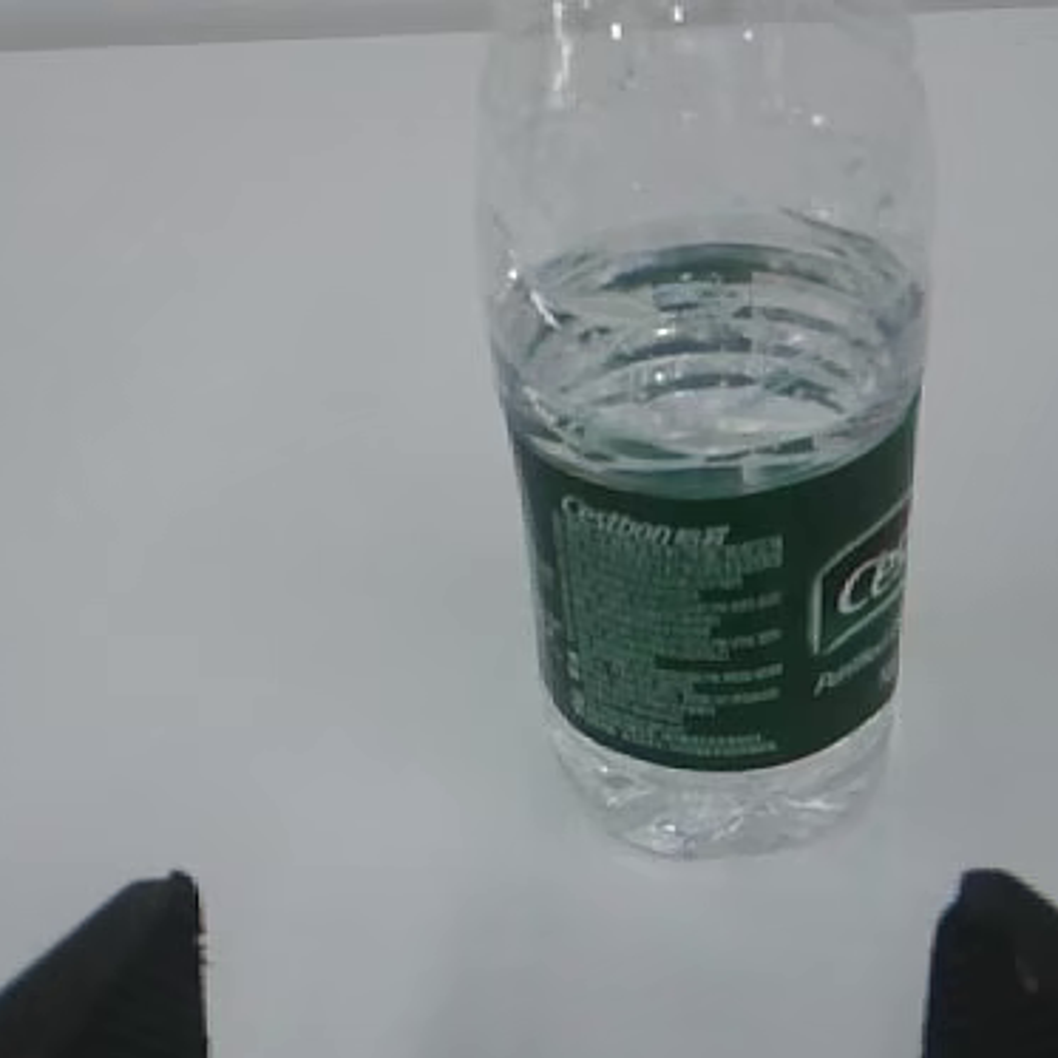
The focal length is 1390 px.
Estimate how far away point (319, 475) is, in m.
0.320
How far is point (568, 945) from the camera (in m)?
0.224
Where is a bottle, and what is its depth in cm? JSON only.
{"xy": [719, 483], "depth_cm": 17.7}
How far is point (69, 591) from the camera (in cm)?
29.9
